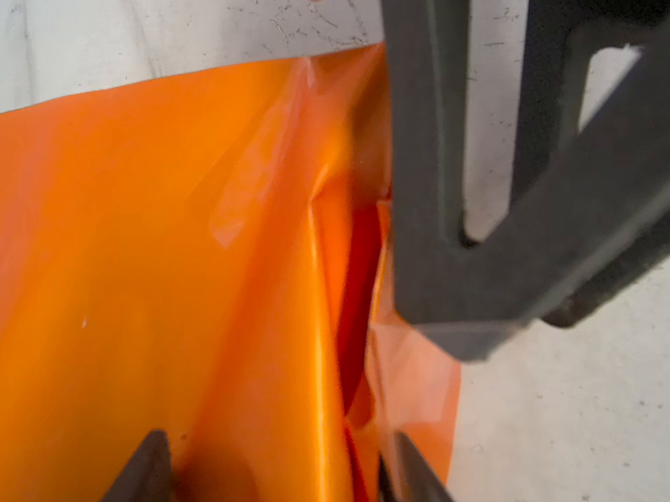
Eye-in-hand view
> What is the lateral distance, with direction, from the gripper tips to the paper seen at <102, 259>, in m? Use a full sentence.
Compared with the fingertips, the paper seen at <102, 259> sits off to the side by 0.047 m to the left.
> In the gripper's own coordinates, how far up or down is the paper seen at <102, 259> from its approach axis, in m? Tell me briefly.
It's 0.022 m up.
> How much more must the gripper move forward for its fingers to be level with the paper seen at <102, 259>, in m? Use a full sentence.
Along the tool axis, the paper seen at <102, 259> sits beyond the tool tip by 0.038 m.
